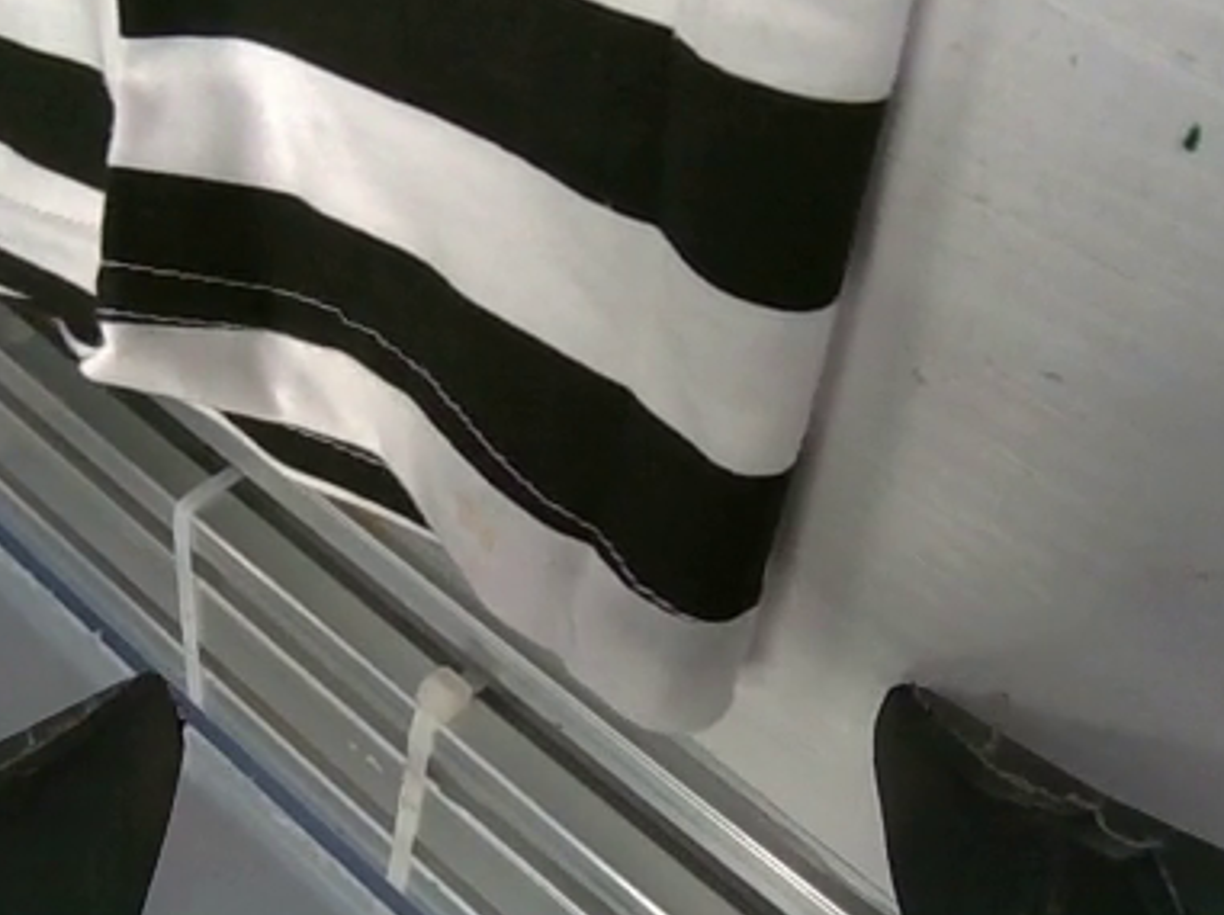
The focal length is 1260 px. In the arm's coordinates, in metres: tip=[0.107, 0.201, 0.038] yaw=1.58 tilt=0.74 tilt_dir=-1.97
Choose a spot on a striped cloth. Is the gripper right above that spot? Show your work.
Striped cloth: pixel (425, 120)
Where the gripper would land: (581, 669)
Gap right in the image ≈ -0.033 m
Gap up in the image ≈ 0.058 m
Image right, in the arm's axes = (cos(yaw), sin(yaw)) = (cos(1.58), sin(1.58)) = (-0.009, 1.000)
Image up, in the arm's axes = (-sin(yaw), cos(yaw)) = (-1.000, -0.009)
Move = gap right · image right + gap up · image up = -0.033 · (-0.009, 1.000) + 0.058 · (-1.000, -0.009) = (-0.058, -0.034) m
New position = tip + move = (0.107, 0.201) + (-0.058, -0.034) = (0.049, 0.167) m
Distance to move = √((-0.058)² + (-0.034)²) = 0.067 m
Lined up (within 0.02 m)? 0.067 ≥ 0.02, so no
